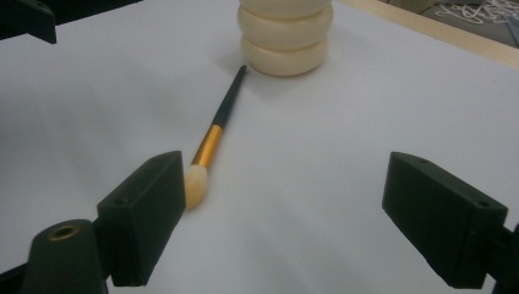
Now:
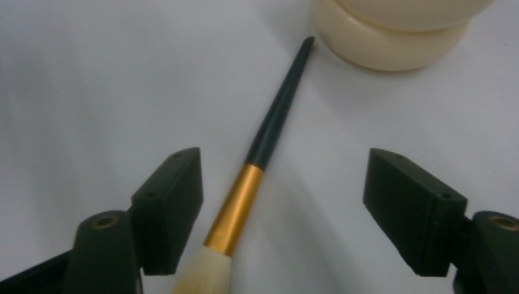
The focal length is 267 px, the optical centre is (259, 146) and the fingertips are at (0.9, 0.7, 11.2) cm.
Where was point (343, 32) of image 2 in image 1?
[259, 57]
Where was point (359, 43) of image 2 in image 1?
[269, 61]
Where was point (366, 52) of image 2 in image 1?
[275, 65]
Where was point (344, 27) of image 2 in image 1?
[259, 54]
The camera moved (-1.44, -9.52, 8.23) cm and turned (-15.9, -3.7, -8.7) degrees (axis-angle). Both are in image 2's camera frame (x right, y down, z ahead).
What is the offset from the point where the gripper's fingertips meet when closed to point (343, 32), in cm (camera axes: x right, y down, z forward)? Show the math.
Same point in image 1: (259, 57)
Lens distortion: small
Corrected for the turn = (259, 57) rotated by (15.9, 3.7, 8.7) degrees = (299, -34)
Parallax in y = -34 − 32 = -66 px
Pixels from centre = -34 − 146 = -180 px
Depth = (focal length × move down − pixels from centre × move ahead) ÷ parallax = (267 × (-9.52) − (-180) × 8.23) ÷ (-66) = (-2541.84 − (-1481.4)) ÷ (-66) = -1060.44 ÷ (-66) = 16.1 cm
Right of the camera = (x − centre x) × depth ÷ focal length = (343 − 259) × 16.1 ÷ 267 = 5.1 cm
Down from the camera = (y − centre y) × depth ÷ focal length = (32 − 146) × 16.1 ÷ 267 = -6.9 cm
Offset = (right, down, depth) − fingertips = (5.1, -6.9, 16.1) − (0.9, 0.7, 11.2) = (4.2, -7.6, 4.9) cm
Would the fingertips close on that exact spot? no
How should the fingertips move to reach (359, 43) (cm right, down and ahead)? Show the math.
Same point in image 1: (269, 61)
Lens distortion: small
Corrected for the turn = (269, 61) rotated by (15.9, 3.7, 8.7) degrees = (310, -27)
Parallax in y = -27 − 43 = -70 px
Pixels from centre = -27 − 146 = -173 px
Depth = (focal length × move down − pixels from centre × move ahead) ÷ parallax = (267 × (-9.52) − (-173) × 8.23) ÷ (-70) = (-2541.84 − (-1423.79)) ÷ (-70) = -1118.05 ÷ (-70) = 16.0 cm
Right of the camera = (x − centre x) × depth ÷ focal length = (359 − 259) × 16.0 ÷ 267 = 6.0 cm
Down from the camera = (y − centre y) × depth ÷ focal length = (43 − 146) × 16.0 ÷ 267 = -6.2 cm
Offset = (right, down, depth) − fingertips = (6.0, -6.2, 16.0) − (0.9, 0.7, 11.2) = (5.1, -6.9, 4.8) cm
Would the fingertips close on that exact spot? no
